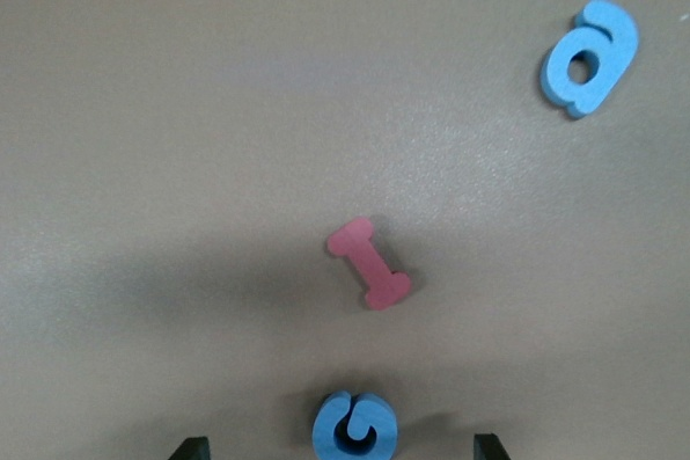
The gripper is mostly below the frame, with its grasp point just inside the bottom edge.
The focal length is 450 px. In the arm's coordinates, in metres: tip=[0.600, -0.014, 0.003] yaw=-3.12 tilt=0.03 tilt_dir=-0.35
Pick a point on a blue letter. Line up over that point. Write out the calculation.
Blue letter: pixel (603, 37)
Where the gripper would land: (344, 439)
Offset right in the image ≈ 0.088 m
Offset up in the image ≈ 0.139 m
Image right, in the arm's axes = (cos(yaw), sin(yaw)) = (cos(-3.12), sin(-3.12)) = (-1.000, -0.022)
Image up, in the arm's axes = (-sin(yaw), cos(yaw)) = (0.022, -1.000)
Move = offset right * image right + offset up * image up = 0.088 * (-1.000, -0.022) + 0.139 * (0.022, -1.000) = (-0.085, -0.141) m
Goal = tip + move = (0.600, -0.014) + (-0.085, -0.141) = (0.515, -0.155) m
Distance to move = sqrt((-0.085)^2 + (-0.141)^2) = 0.165 m
Lined up already (within 0.02 m)? 0.165 >= 0.02, so no
